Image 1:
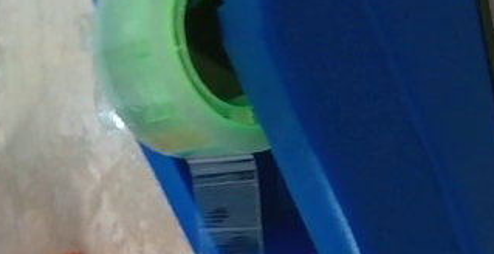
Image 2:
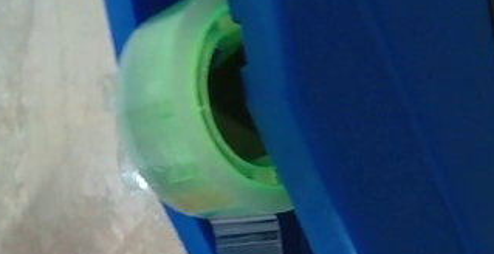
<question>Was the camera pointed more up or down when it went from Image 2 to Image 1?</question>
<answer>Down.</answer>
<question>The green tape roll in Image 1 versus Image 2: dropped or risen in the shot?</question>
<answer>Risen.</answer>
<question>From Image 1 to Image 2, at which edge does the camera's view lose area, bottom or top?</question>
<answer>Bottom.</answer>
